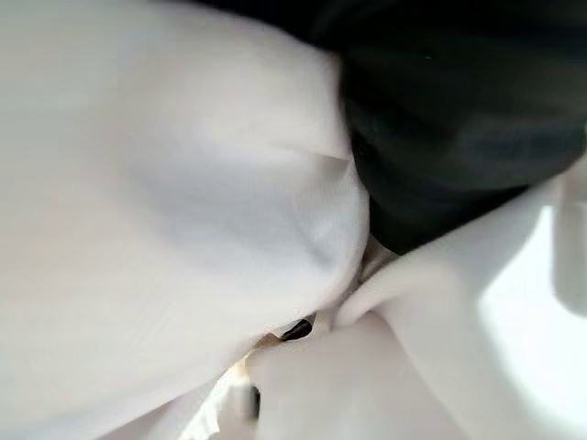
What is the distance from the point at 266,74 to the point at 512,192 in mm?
62

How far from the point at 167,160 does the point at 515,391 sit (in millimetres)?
95

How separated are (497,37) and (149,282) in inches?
3.21

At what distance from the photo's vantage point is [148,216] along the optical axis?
0.06 meters

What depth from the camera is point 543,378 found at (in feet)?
0.21

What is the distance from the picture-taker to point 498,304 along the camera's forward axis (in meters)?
0.07

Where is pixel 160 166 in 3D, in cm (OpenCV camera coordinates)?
(-3.1, -1.6, 6.4)

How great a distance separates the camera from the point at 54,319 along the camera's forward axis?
0.213 ft

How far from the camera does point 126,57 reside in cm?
5.9

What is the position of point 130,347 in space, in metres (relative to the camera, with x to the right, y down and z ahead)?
(-0.043, 0.028, 0.073)

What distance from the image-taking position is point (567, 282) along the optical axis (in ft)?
0.21

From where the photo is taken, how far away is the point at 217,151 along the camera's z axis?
6.8cm

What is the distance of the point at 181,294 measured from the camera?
0.07 meters

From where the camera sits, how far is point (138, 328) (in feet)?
0.23

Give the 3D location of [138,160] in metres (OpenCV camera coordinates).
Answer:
(-0.035, -0.017, 0.063)

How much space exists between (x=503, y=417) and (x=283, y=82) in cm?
9.5

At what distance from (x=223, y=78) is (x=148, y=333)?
63mm

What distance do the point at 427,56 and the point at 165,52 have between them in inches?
2.04
